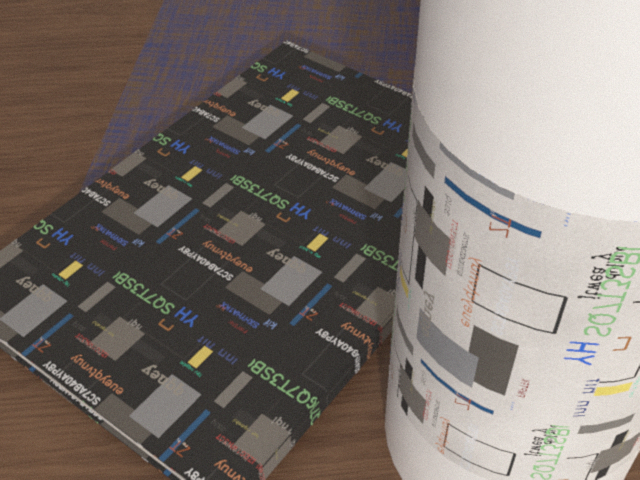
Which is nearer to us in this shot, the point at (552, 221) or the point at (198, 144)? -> the point at (552, 221)
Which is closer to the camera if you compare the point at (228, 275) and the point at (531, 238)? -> the point at (531, 238)
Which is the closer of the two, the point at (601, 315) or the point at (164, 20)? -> the point at (601, 315)
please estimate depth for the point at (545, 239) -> approximately 17.2cm
